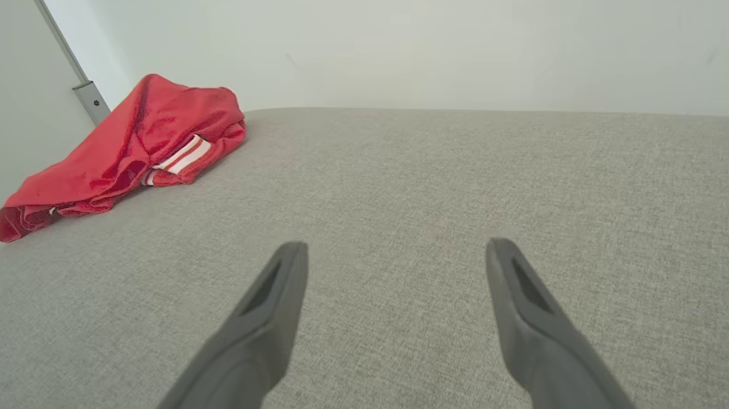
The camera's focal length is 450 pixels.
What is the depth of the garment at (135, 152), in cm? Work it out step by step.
Physical size ~ 24.3 cm
Opposite edges: (22, 237), (224, 88)
Apparent size = sqrt((224 - 22)**2 + (237 - 88)**2) = 251 px
Depth = focal length * physical size / apparent size = 450 * 24.3 / 251 = 43.6 cm
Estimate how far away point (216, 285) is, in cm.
26.2
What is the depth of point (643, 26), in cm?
45.1
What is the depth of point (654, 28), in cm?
44.6
